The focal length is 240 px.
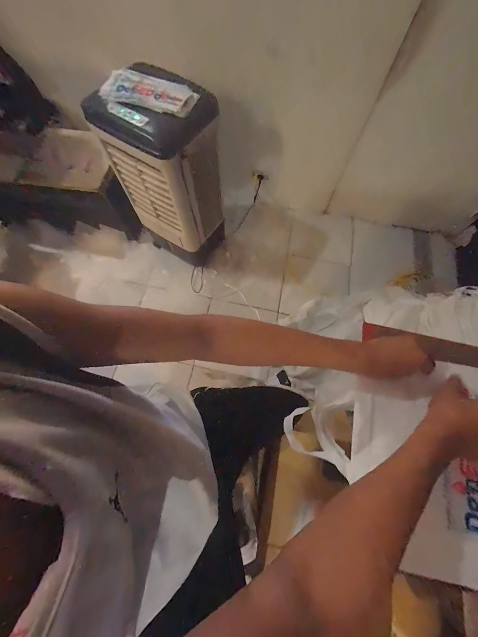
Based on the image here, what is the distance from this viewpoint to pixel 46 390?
7.81 inches

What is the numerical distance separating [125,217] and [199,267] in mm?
488

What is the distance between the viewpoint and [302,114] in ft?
4.067

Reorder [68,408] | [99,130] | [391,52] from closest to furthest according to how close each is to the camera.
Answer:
[68,408] → [99,130] → [391,52]

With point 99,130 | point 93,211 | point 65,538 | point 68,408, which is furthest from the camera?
point 93,211

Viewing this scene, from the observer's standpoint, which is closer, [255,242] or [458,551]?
[458,551]

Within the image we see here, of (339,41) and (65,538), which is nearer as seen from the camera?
(65,538)

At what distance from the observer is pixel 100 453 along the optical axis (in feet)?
0.790

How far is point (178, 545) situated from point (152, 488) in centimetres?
13.2

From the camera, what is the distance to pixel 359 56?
0.966 m

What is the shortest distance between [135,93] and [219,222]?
56.7cm

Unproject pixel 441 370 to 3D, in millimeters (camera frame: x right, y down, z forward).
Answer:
(388, 99, 452)

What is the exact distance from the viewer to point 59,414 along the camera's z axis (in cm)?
20.4

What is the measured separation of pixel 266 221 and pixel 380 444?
4.307 ft

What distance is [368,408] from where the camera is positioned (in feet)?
1.387

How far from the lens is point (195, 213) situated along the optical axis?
1.098 metres

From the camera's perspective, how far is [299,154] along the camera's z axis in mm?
1420

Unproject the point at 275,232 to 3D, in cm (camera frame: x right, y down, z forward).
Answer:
(22.4, -52.4, 142.7)

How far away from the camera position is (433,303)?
3.819 feet

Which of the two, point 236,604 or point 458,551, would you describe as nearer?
point 236,604

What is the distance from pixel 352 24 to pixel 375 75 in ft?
0.731

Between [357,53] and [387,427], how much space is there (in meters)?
1.396

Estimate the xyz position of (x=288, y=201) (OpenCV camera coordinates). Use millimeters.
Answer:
(344, -806, 1630)
